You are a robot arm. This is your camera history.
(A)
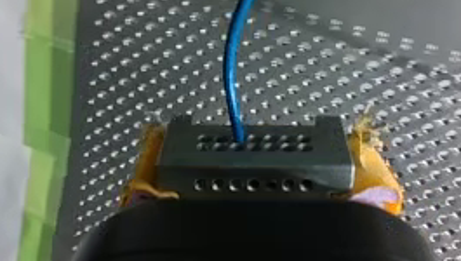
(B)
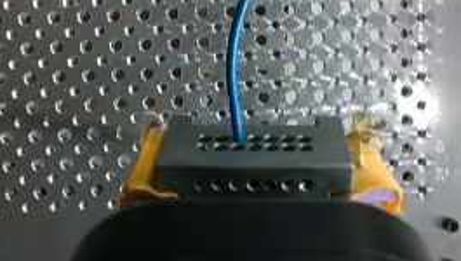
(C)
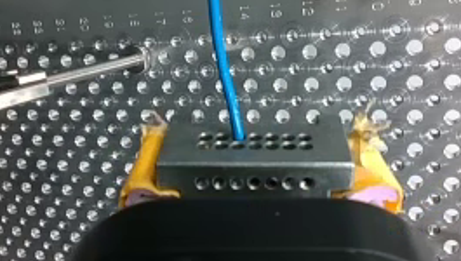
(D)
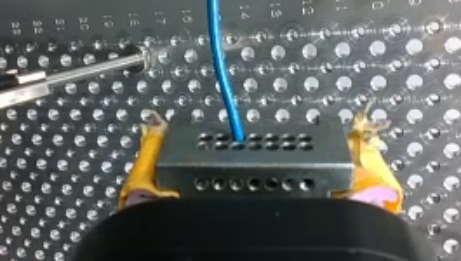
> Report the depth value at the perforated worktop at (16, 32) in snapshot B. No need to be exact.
approx. 36 centimetres
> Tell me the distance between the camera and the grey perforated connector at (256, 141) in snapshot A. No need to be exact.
approx. 12 centimetres
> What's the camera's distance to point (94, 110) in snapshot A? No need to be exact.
approx. 53 centimetres
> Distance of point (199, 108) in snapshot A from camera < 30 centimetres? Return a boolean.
false
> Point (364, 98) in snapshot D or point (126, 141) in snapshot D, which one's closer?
point (364, 98) in snapshot D
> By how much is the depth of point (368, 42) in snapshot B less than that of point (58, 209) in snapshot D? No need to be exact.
7 centimetres
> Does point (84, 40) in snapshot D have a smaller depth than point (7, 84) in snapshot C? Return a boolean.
false
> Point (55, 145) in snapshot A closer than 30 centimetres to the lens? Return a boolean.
false
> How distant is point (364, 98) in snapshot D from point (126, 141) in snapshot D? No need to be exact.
approx. 18 centimetres
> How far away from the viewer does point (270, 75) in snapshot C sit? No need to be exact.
approx. 33 centimetres
